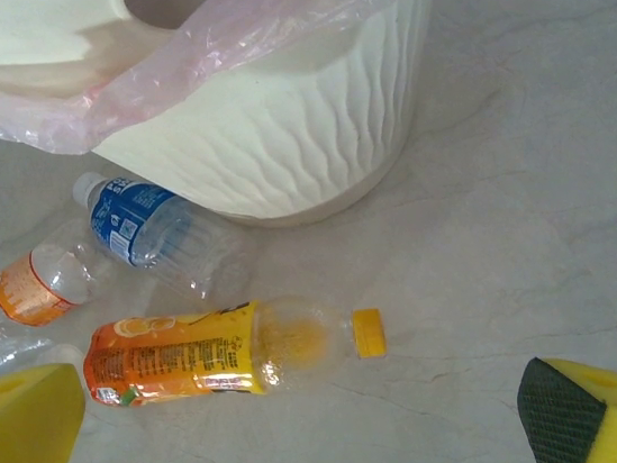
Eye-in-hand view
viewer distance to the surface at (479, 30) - 36 cm
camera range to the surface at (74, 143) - 12 cm
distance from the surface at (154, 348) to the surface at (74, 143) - 20 cm
